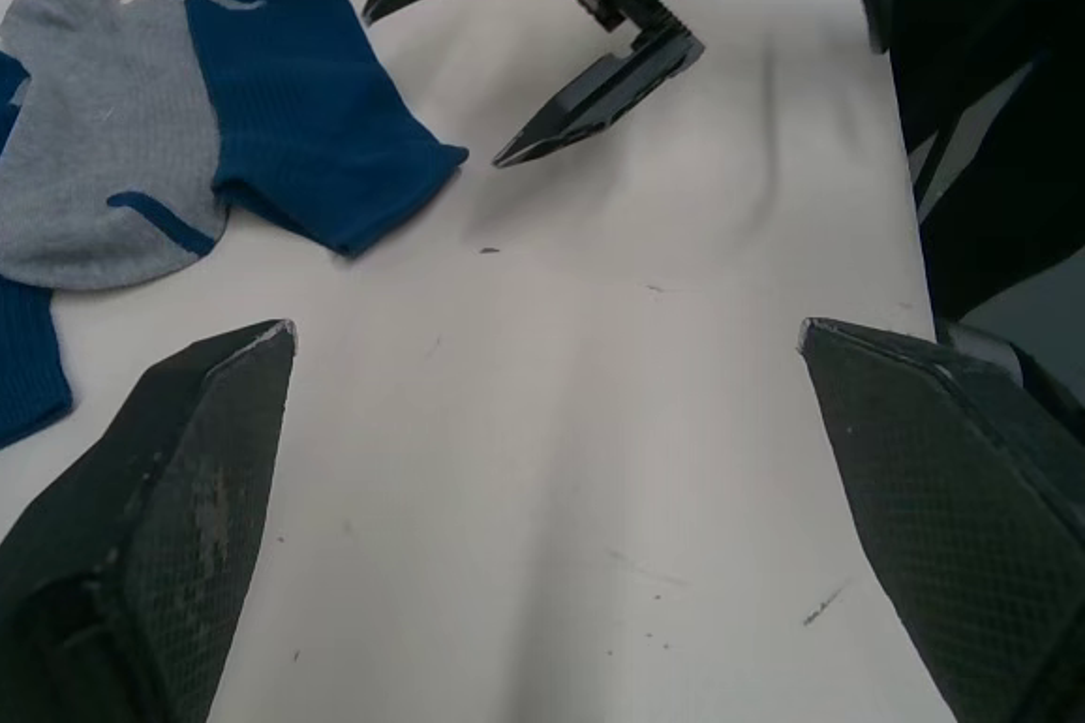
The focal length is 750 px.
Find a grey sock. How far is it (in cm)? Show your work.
Pixel: (100, 160)
Opposite edges: (15, 119), (217, 146)
Span in pixels = √((217 − 15)² + (146 − 119)²) = 204 px
Real span ≈ 7.2 cm
Depth = focal length × real span / span in pixels = 750 × 7.2 / 204 = 26.5 cm
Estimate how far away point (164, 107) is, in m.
0.303
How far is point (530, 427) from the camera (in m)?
0.221
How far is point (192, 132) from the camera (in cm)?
29.3
